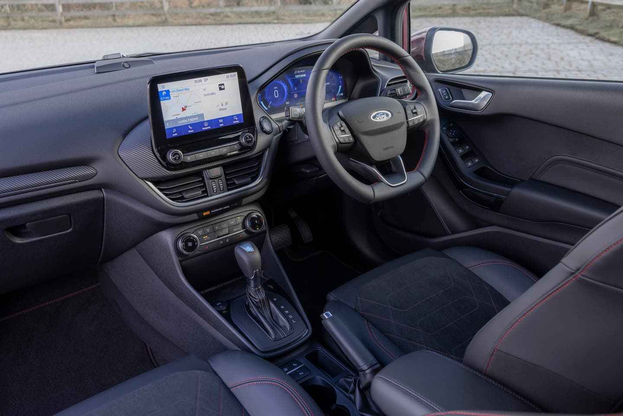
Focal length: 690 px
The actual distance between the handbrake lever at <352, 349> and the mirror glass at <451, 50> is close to 0.92 meters.
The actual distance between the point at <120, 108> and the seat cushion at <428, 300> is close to 0.77 meters.
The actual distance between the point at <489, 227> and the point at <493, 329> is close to 0.70 meters.
